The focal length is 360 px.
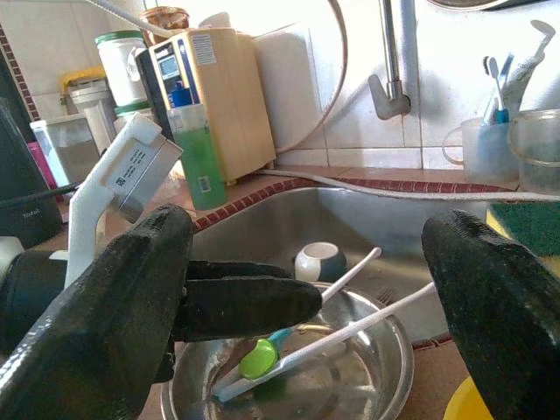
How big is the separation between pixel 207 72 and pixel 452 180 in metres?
0.436

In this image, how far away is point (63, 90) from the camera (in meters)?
0.970

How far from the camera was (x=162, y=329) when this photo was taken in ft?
0.258

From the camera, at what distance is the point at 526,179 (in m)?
0.393

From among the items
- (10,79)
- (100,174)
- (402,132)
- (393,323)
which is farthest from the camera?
(10,79)

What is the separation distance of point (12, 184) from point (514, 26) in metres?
0.765

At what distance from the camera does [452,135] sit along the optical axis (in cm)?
53.1

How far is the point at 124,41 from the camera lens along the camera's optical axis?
79.9 cm

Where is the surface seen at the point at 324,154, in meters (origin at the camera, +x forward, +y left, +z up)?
(0.708, -0.091, 0.102)

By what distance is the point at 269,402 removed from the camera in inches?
8.48

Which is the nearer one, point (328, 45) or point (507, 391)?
point (507, 391)

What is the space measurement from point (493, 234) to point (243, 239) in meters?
0.538

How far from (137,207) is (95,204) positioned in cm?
1.6

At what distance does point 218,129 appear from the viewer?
636 millimetres

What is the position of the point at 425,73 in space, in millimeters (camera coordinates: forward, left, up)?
(523, -220, 198)

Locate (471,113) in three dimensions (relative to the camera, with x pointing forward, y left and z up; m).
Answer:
(0.503, -0.277, 0.132)

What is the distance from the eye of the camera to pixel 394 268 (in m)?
0.567

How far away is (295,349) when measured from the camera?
0.810ft

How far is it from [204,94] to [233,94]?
6.6 cm

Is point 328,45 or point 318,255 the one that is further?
point 328,45

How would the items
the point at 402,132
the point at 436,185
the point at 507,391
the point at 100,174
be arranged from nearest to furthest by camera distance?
the point at 507,391
the point at 100,174
the point at 436,185
the point at 402,132

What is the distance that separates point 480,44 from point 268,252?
45.2cm

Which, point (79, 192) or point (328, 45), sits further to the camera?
point (328, 45)
